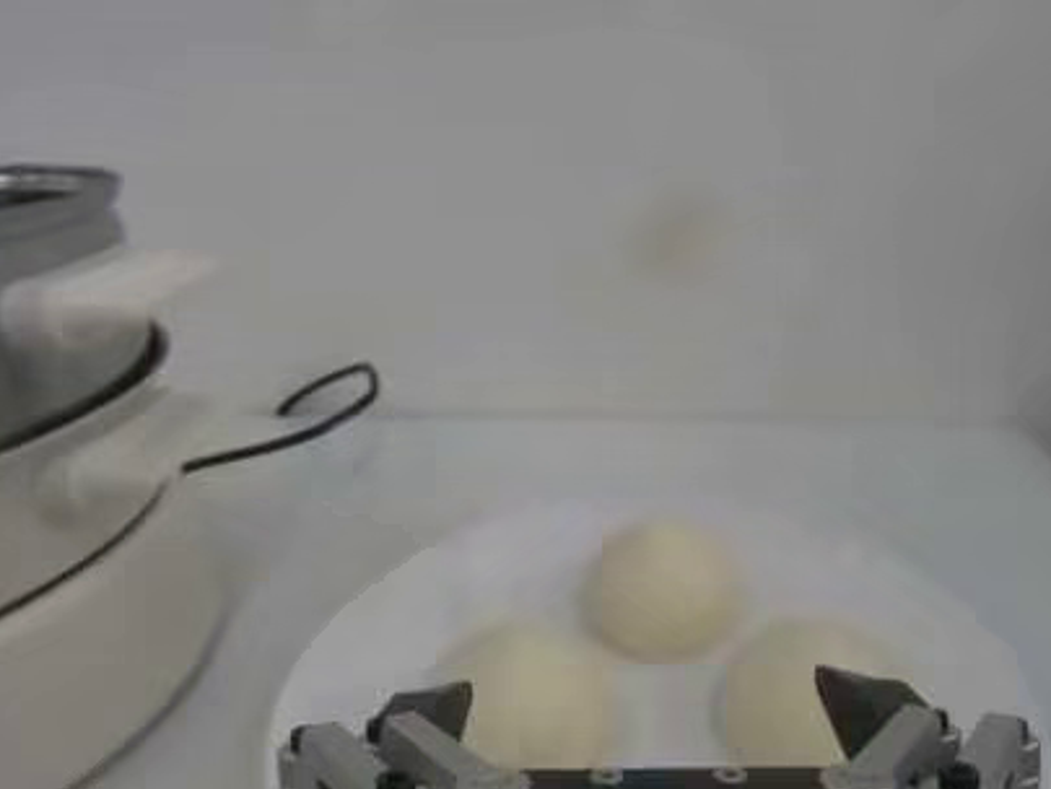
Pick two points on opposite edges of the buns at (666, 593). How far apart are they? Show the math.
True span ≈ 8.3 cm
Endpoints: (594, 558), (734, 627)
Span in pixels = √((734 - 594)² + (627 - 558)²) = 156 px
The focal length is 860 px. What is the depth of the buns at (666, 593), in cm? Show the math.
Distance from the camera = focal length × true span / span in pixels = 860 × 8.3 / 156 = 45.8 cm
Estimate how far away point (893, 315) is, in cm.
63.0
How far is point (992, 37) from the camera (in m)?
0.543
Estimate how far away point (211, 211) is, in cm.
61.7
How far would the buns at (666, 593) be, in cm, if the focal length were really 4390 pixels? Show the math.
Distance from the camera = focal length × true span / span in pixels = 4390 × 8.3 / 156 = 233.6 cm
